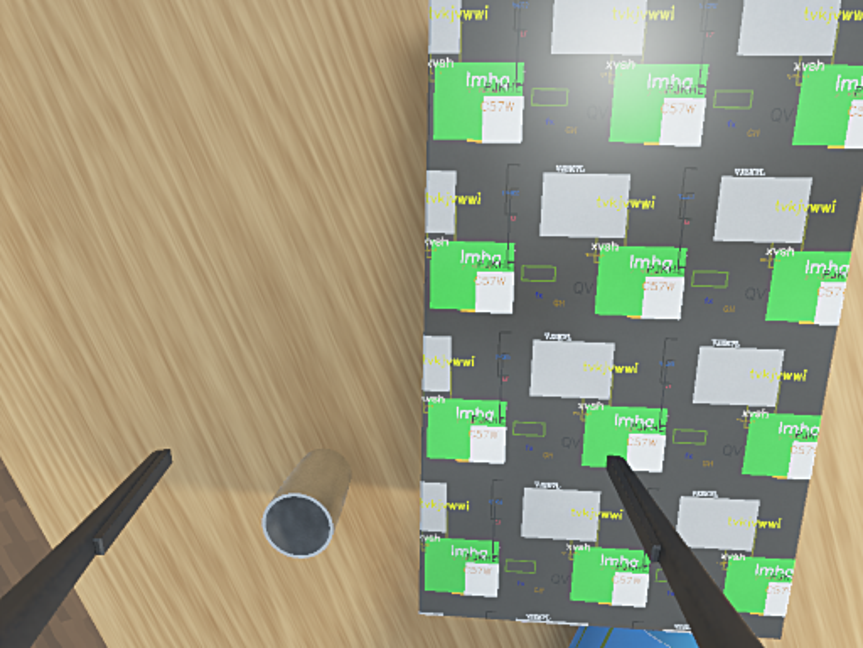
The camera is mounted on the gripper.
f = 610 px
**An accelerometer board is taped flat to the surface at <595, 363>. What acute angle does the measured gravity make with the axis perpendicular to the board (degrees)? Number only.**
0

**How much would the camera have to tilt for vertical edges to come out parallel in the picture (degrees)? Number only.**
76

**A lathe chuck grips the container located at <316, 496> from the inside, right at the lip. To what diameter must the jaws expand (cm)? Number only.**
3

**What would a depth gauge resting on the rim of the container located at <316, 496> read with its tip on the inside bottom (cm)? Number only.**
5

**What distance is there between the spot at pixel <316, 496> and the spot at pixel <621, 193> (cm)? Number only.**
17

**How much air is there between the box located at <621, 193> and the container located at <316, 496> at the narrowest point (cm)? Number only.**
4

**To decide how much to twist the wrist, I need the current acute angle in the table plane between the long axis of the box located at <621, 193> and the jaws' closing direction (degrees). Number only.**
90

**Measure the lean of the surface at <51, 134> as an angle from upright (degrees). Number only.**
90

